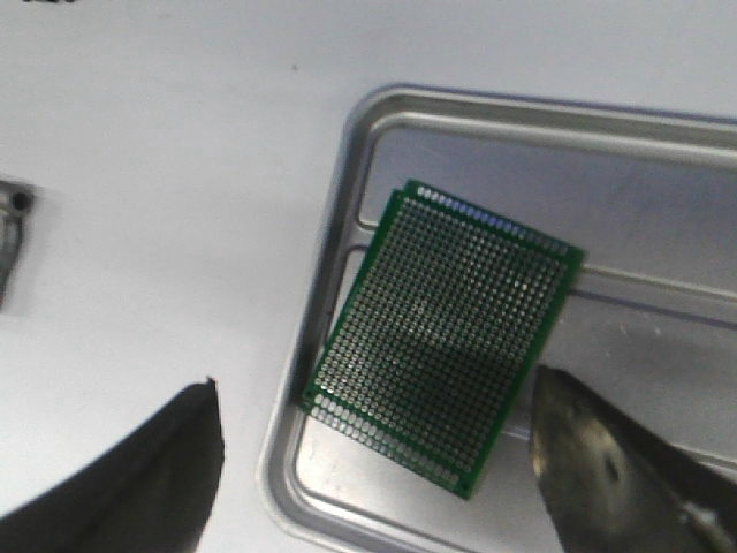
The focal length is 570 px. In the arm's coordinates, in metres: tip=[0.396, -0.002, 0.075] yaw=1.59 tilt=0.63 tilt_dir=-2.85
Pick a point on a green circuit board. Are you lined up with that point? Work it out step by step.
Green circuit board: pixel (443, 328)
Going straight down, the gripper lands at: (419, 414)
Error right in the picture: about 0.009 m
Error up in the picture: about 0.026 m
Picture right, in the arm's axes = (cos(yaw), sin(yaw)) = (cos(1.59), sin(1.59)) = (-0.019, 1.000)
Picture up, in the arm's axes = (-sin(yaw), cos(yaw)) = (-1.000, -0.019)
Move = error right * picture right + error up * picture up = 0.009 * (-0.019, 1.000) + 0.026 * (-1.000, -0.019) = (-0.026, 0.009) m
Goal = tip + move = (0.396, -0.002) + (-0.026, 0.009) = (0.370, 0.007) m
Length of the move = sqrt((-0.026)^2 + 0.009^2) = 0.028 m
Lined up (within 0.02 m)? 0.028 >= 0.02, so no
